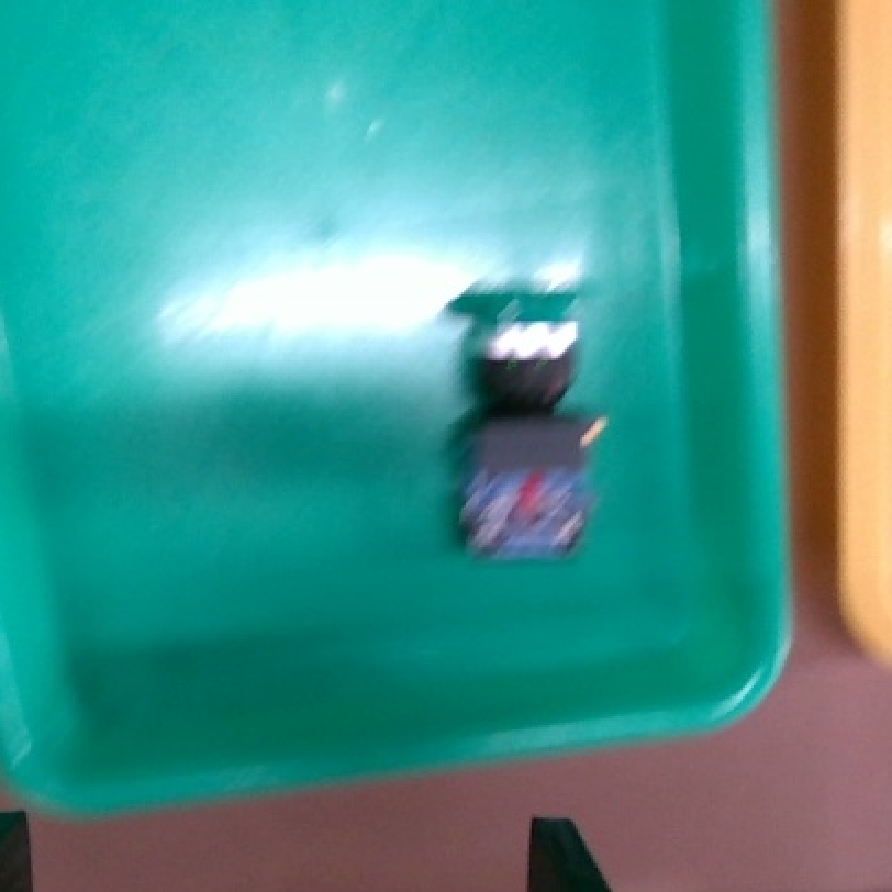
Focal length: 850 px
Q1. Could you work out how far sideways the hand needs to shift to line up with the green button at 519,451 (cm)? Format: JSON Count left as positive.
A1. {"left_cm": -6.2}

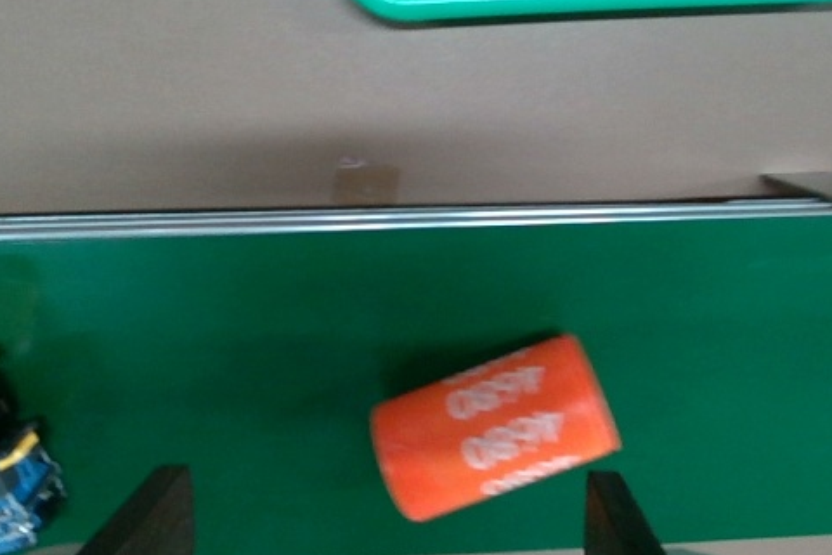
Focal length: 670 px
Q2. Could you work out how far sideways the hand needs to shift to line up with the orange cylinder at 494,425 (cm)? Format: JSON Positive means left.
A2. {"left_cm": -3.1}

